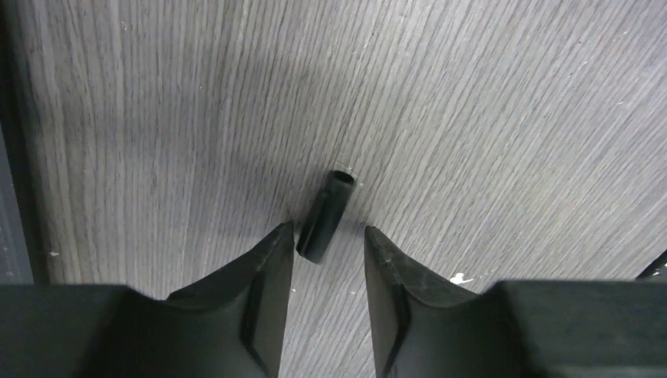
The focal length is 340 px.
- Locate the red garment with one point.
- no red garment in this image
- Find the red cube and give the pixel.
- not found
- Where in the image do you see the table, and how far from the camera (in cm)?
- x=511, y=118, 13 cm
